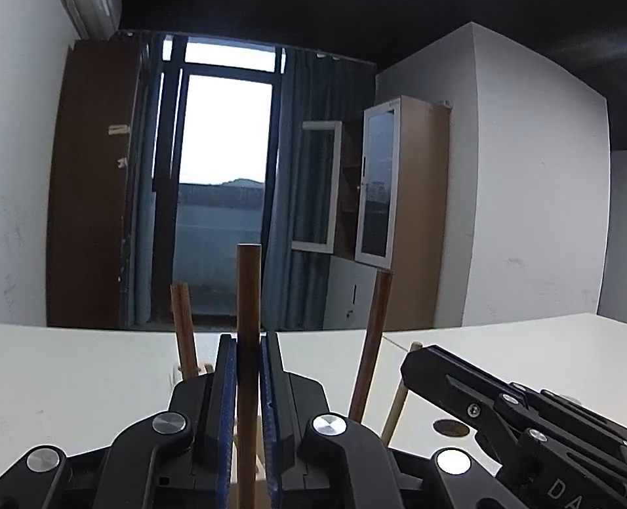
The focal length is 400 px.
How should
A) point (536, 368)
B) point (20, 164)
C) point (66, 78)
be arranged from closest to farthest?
point (536, 368) < point (20, 164) < point (66, 78)

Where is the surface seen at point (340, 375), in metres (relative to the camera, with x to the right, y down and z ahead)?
(0.051, 0.206, 0.671)

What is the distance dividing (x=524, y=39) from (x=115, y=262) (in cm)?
296.6

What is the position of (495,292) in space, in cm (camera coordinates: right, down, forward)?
(109.1, 22.0, 222.6)

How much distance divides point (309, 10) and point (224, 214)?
1.675 metres

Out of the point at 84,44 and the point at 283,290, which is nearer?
the point at 84,44

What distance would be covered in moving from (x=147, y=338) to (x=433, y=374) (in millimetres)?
707

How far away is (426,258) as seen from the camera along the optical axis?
233.3 centimetres

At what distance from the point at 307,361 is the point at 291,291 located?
2405 millimetres

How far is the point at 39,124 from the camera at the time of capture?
147.2 centimetres

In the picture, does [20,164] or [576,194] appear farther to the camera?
[576,194]

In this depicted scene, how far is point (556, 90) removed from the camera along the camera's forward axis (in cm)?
227.7

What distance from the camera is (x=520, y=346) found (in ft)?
2.970

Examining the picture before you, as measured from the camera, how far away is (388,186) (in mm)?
2313

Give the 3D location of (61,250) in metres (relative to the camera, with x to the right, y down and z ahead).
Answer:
(-1.294, -0.017, 1.793)

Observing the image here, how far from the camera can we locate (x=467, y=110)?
7.052ft

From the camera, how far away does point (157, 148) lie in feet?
9.201

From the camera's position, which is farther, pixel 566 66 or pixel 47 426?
pixel 566 66

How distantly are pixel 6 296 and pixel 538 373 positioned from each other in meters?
1.750

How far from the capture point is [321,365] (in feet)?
2.352

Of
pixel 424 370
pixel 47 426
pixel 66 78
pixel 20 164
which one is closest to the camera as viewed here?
pixel 424 370

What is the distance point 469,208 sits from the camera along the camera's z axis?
2.163m

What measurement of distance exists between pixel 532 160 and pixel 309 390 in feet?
8.605
